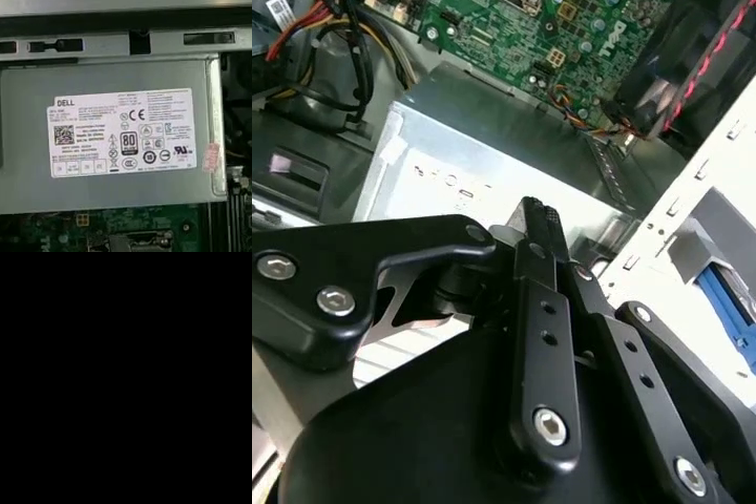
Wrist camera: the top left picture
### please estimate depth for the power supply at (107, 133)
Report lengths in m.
0.227 m

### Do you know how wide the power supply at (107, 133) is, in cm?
7.5 cm

